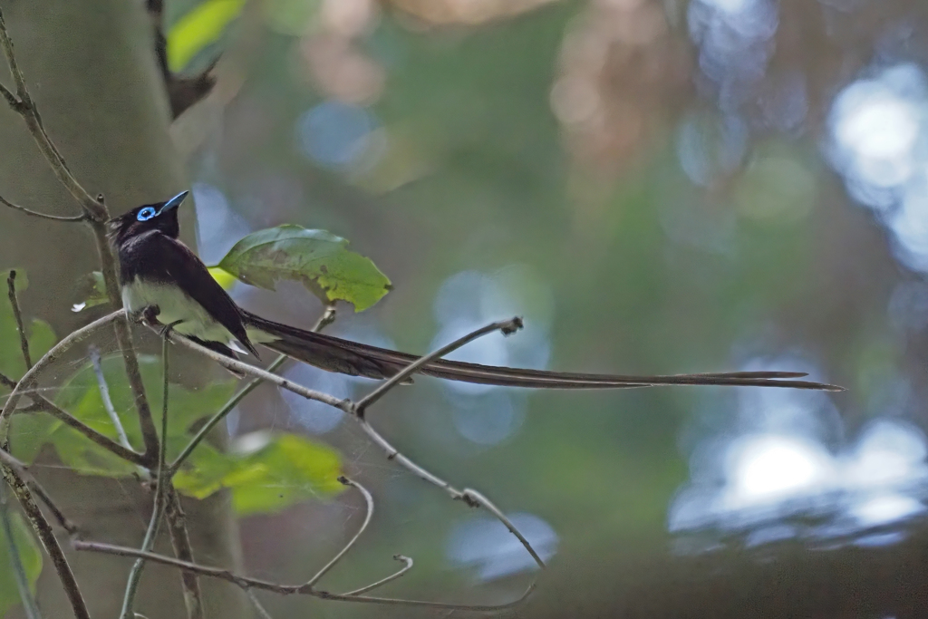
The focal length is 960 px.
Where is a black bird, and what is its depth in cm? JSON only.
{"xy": [231, 324], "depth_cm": 48.4}
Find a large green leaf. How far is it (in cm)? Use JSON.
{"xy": [306, 264], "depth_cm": 48.3}
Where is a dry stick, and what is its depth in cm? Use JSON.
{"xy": [283, 588], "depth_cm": 48.9}
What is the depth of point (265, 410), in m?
0.533
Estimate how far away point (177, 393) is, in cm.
47.9
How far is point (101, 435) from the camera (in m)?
0.467
